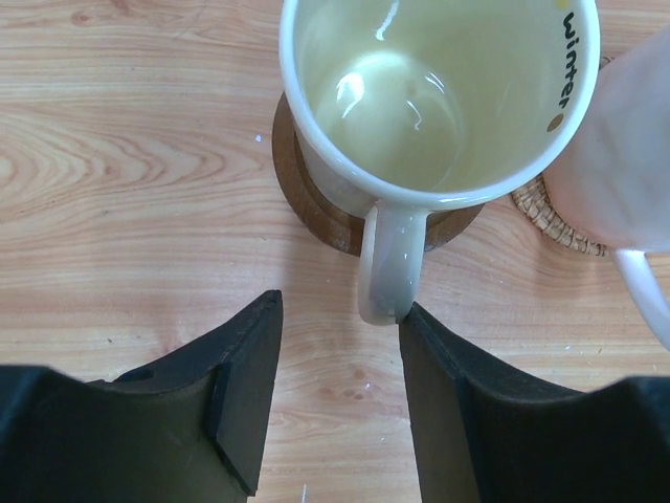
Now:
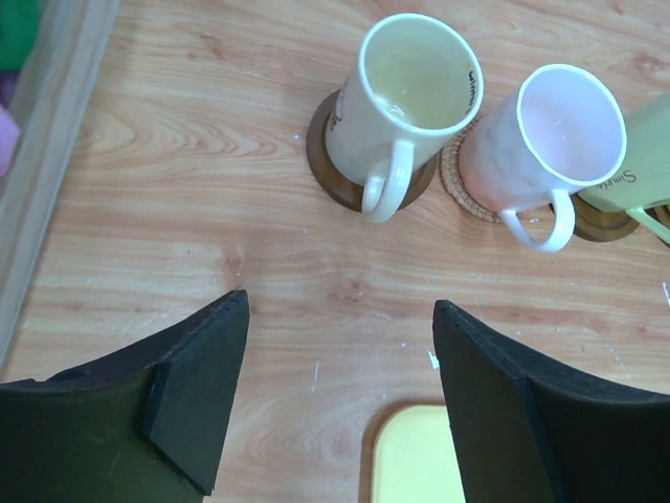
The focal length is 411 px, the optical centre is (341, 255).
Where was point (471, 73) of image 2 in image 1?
[570, 20]
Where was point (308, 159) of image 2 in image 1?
[277, 177]
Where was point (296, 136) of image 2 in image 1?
[258, 138]
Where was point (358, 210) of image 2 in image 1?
[358, 259]
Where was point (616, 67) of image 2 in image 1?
out of view
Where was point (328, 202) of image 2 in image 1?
[313, 246]
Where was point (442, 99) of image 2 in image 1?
[504, 68]
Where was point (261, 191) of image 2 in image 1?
[207, 238]
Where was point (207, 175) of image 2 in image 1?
[125, 221]
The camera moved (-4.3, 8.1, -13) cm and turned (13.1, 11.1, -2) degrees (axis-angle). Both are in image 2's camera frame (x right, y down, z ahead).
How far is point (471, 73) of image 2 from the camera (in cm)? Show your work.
In image 1: (570, 20)
Lens distortion: small
With the camera's turn undone = (570, 20) rotated by (-13.1, -11.1, 2) degrees = (465, 150)
Shift in y = 150 - 73 = 77 px
Pixels from centre = 150 - 255 = -105 px
Depth = (focal length × move down - pixels from centre × move ahead) / shift = (411 × 8.1 - (-105) × (-13)) / 77 = (3329.1 - 1365) / 77 = 1964.1 / 77 = 25.5 cm
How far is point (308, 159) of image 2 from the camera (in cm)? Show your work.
In image 1: (277, 177)
Lens distortion: small
With the camera's turn undone = (277, 177) rotated by (-13.1, -11.1, 2) degrees = (195, 267)
Shift in x = 195 - 308 = -113 px
Pixels from centre = 195 - 341 = -146 px
Depth = (focal length × move right - pixels from centre × move ahead) / shift = (411 × (-4.3) - (-146) × (-13)) / (-113) = (-1767.3 - 1898) / (-113) = -3665.3 / (-113) = 32.4 cm
